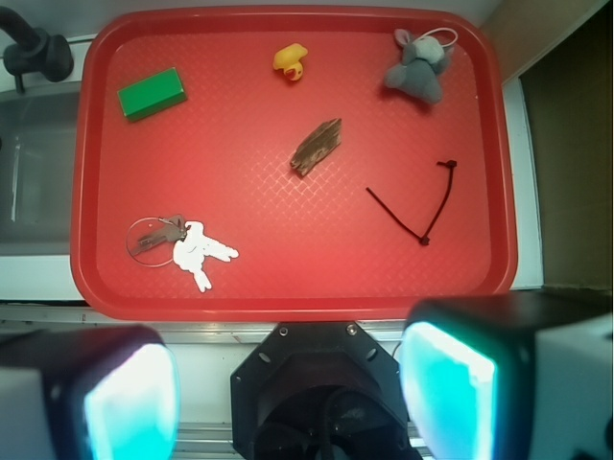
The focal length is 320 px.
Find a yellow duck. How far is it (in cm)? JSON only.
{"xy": [290, 61], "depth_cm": 29.0}
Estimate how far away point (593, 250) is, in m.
0.253
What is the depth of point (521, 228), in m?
0.307
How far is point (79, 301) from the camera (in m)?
0.284
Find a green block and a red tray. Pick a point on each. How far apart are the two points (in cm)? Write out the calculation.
Green block: at (152, 93), depth ≈ 29.0 cm
Red tray: at (288, 301), depth ≈ 28.6 cm
Gap across the image ≈ 23.2 cm
Depth gap = 29.0 - 28.6 = 0.4 cm
Straight-line distance = √(gap across the image² + depth gap²) = √(23.2² + 0.4²) = 23.2 cm
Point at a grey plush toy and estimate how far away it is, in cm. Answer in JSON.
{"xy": [417, 65], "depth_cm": 27.1}
